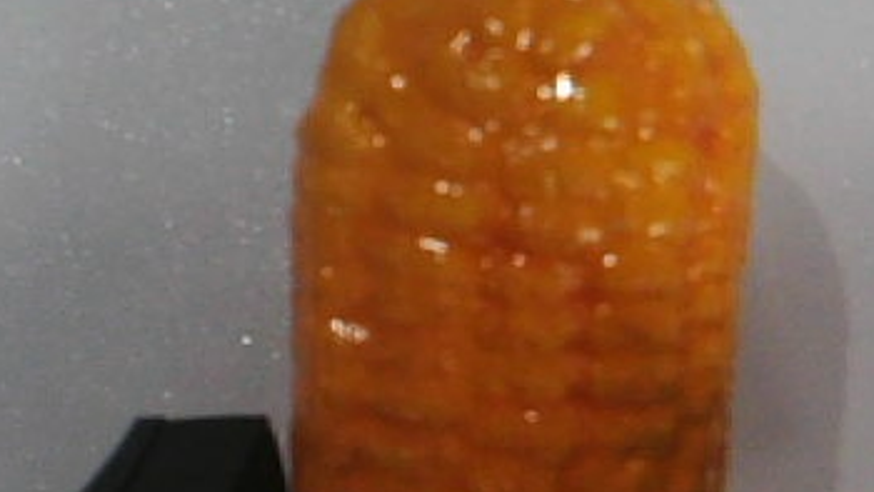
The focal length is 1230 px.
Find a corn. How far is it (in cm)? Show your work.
Pixel: (520, 221)
Edge pixels: (296, 348), (730, 371)
Size in pixels = sqrt((730 - 296)^2 + (371 - 348)^2) = 435 px
Physical size: about 3.9 cm
Depth = focal length * physical size / size in pixels = 1230 * 3.9 / 435 = 11.0 cm
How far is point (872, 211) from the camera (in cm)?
14.9
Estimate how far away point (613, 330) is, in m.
0.106
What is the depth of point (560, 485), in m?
0.105
